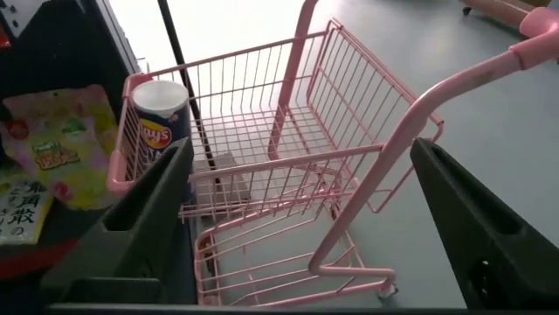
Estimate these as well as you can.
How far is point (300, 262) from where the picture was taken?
103.6 cm
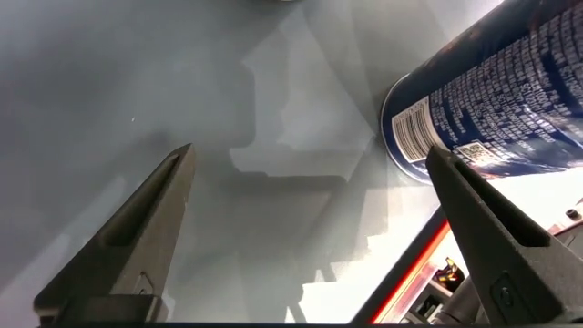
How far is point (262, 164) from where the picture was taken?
16.8 cm
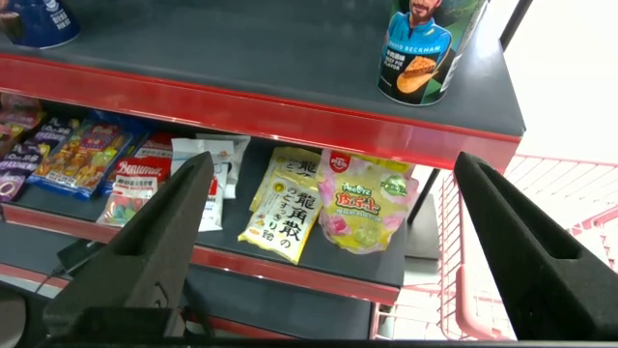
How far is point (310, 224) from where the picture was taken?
67.1 cm
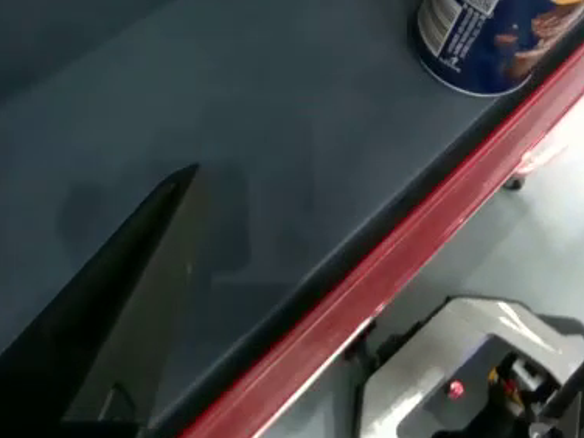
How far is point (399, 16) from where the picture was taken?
25.2 cm
